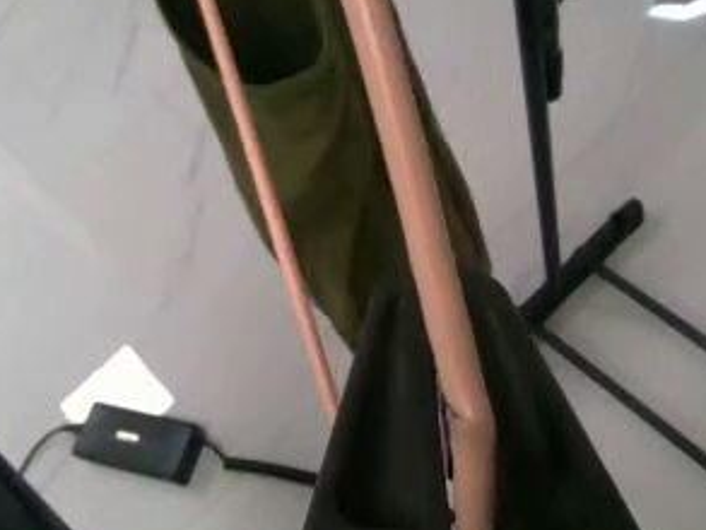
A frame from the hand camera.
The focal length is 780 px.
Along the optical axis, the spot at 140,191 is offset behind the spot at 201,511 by 38 cm.
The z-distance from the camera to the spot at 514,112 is 145 cm.
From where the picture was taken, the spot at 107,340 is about 144 cm away.
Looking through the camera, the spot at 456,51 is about 155 cm away.
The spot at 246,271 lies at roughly 145 cm from the camera.
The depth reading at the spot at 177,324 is 142 cm.
